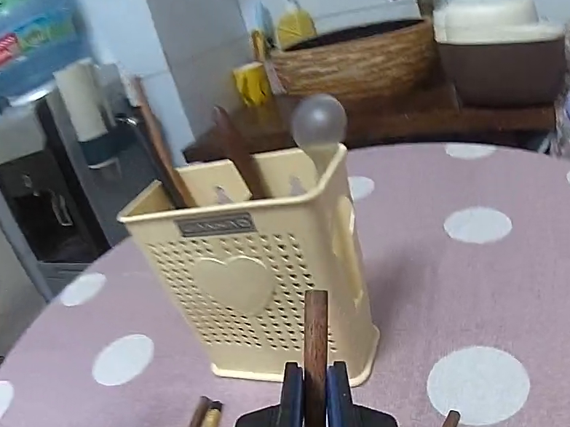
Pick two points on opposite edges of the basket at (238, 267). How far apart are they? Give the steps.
Actual span ≈ 16.6 cm
Edges: (228, 162), (267, 379)
Span in pixels = √((267 − 228)² + (379 − 162)²) = 220 px
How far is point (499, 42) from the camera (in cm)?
60.3
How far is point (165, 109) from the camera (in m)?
1.005
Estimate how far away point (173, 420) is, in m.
0.325
